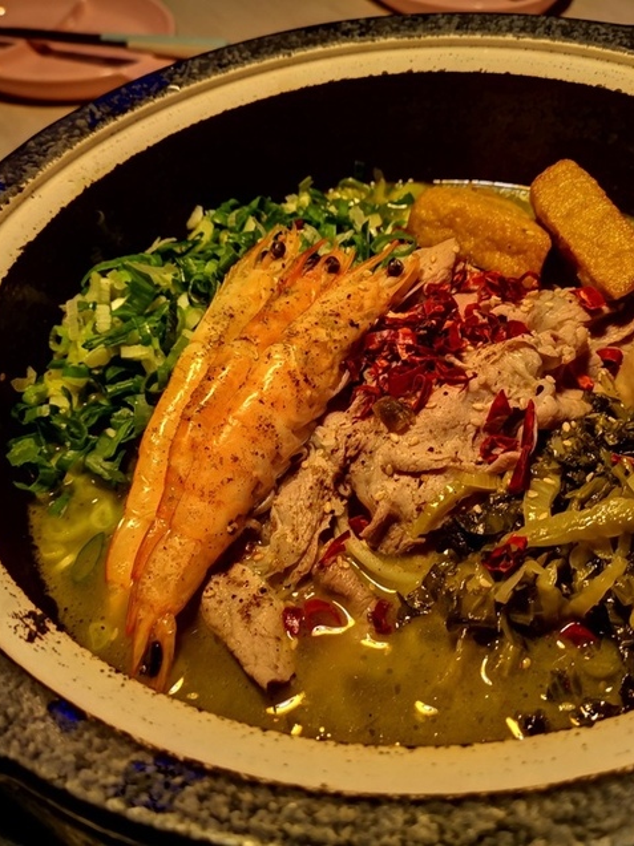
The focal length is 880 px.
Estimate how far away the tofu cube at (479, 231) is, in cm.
33.0
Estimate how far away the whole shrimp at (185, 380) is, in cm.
27.2
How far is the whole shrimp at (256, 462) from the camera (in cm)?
25.4
